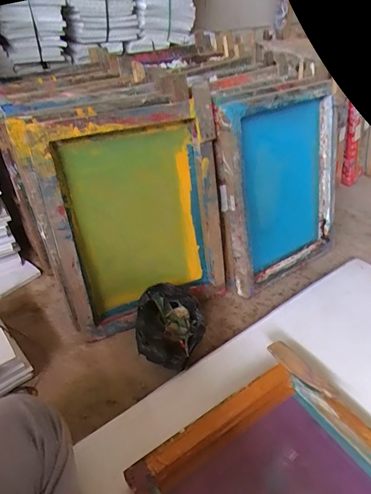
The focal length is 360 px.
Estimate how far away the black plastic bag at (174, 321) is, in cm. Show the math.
Endpoints: (169, 283), (169, 369)
Actual size ≈ 18.5 cm
Apparent size = 369 - 283 = 86 px
Distance = focal length × actual size / apparent size = 360 × 18.5 / 86 = 77.4 cm
